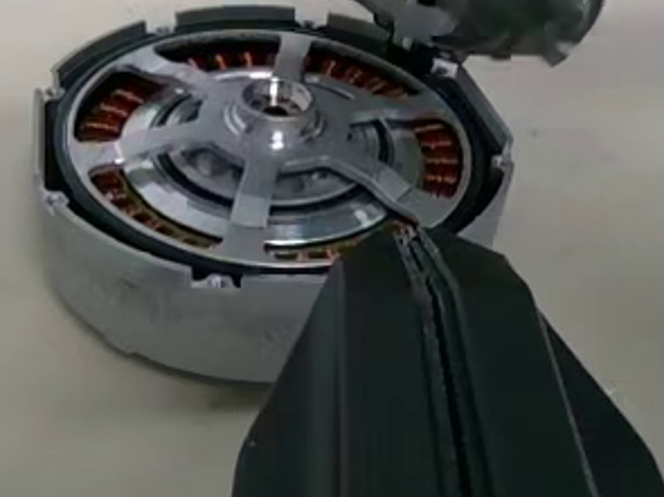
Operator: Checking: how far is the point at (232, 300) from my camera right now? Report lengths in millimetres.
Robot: 150 mm.
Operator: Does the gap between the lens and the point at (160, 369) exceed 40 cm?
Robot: No.
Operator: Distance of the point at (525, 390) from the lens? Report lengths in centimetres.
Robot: 6.7 cm.
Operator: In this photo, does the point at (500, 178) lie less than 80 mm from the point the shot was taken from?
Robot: No.
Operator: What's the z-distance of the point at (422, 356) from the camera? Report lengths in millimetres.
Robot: 70 mm.
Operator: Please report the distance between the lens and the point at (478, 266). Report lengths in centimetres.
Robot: 8.0 cm.
